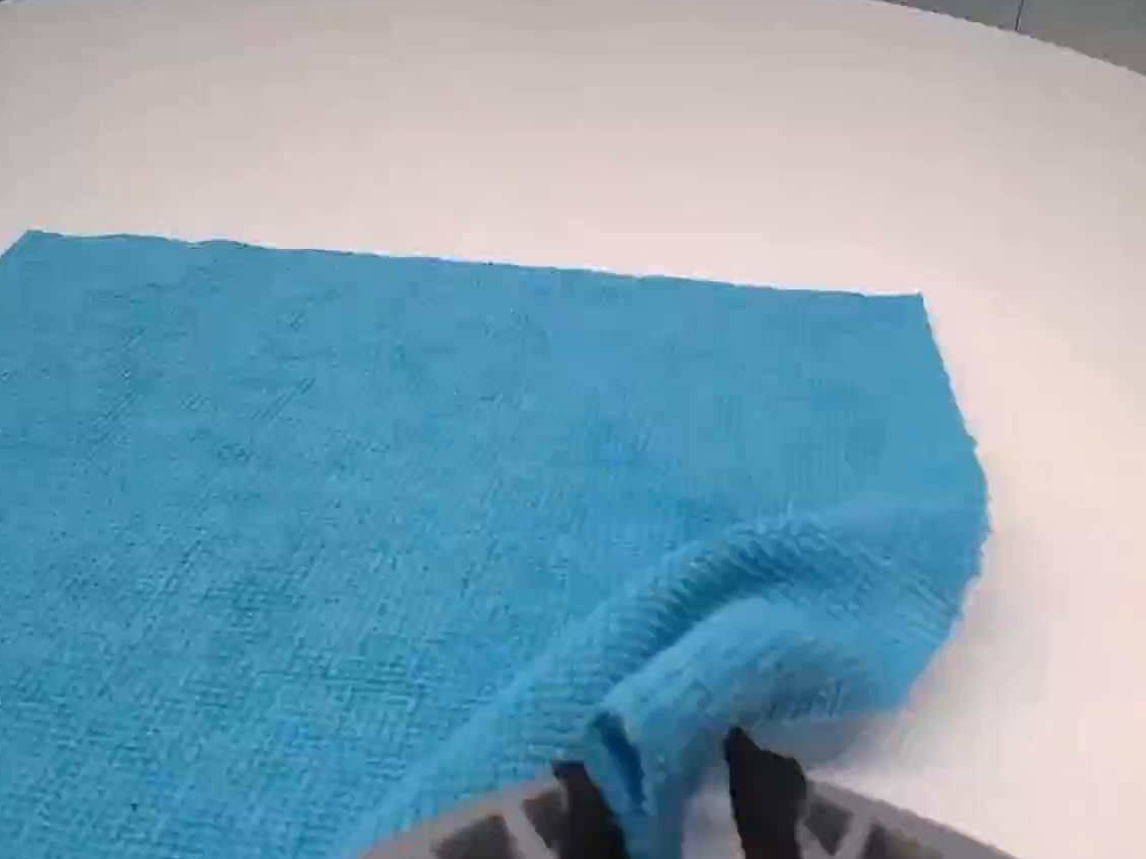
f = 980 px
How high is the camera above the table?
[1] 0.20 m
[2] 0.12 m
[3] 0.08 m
2
